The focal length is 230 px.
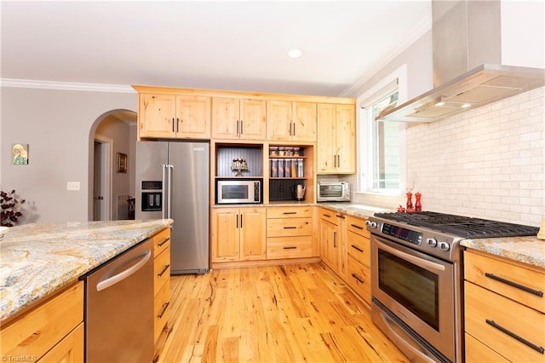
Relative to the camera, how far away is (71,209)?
11.4 ft

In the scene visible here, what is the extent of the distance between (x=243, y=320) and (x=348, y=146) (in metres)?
2.75

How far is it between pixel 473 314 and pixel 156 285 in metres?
1.79

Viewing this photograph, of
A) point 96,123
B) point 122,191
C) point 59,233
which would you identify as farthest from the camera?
point 122,191

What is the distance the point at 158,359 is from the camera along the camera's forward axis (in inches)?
60.7

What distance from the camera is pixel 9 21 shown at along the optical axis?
213 centimetres

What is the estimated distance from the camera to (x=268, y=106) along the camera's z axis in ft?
11.1

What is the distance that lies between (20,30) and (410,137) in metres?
4.00

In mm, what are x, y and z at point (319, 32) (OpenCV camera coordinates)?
(464, -1458, 2285)

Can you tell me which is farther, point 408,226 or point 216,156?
point 216,156

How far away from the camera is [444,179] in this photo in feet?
6.72

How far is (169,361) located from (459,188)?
8.24 ft

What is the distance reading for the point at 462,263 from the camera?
3.97ft

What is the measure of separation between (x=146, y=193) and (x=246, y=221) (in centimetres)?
132

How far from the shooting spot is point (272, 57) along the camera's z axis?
8.98ft

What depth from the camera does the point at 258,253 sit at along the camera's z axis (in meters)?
3.22

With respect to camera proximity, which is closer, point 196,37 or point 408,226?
point 408,226

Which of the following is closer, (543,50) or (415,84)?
(543,50)

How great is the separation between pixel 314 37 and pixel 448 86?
57.5 inches

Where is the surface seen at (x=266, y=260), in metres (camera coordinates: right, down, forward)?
(-0.09, 1.10, 3.26)

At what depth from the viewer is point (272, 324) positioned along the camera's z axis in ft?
6.31

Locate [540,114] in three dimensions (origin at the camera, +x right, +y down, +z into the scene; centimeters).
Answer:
(161, -40, 140)

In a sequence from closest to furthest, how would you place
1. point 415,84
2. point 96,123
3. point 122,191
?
1. point 415,84
2. point 96,123
3. point 122,191
